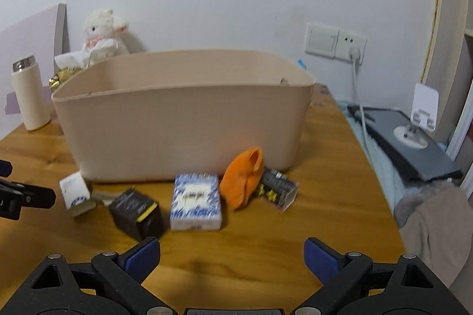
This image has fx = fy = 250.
In camera depth, does carrying the plugged wall socket near 347,40 to the beige garment near 437,233 take it farther from the lens or closer to the lens?
Answer: Closer.
Is the plugged wall socket near 347,40 found to the left or right of the orange cloth near 241,177 in this wrist-cam image?
Answer: Right.
Does the plugged wall socket near 347,40 appear to the left or to the right of the beige garment near 437,233 in the frame?
Answer: Left.
